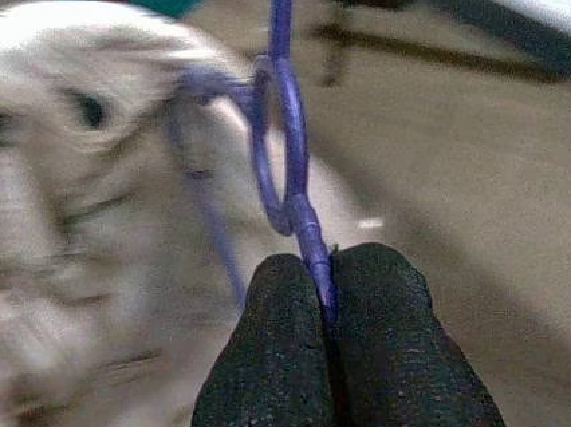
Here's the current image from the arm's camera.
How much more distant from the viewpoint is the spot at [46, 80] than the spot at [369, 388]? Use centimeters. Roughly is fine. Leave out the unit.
16
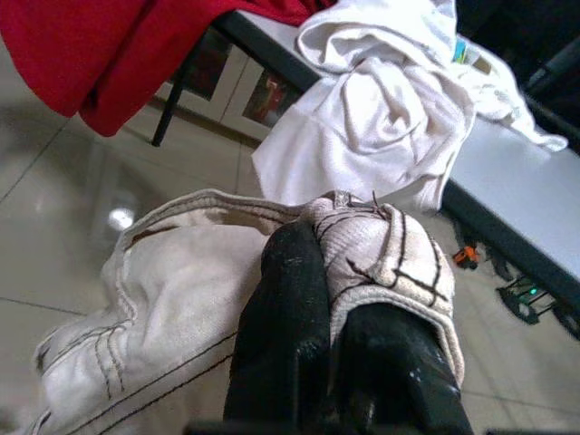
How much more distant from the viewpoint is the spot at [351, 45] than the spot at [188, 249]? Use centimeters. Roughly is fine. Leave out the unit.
15
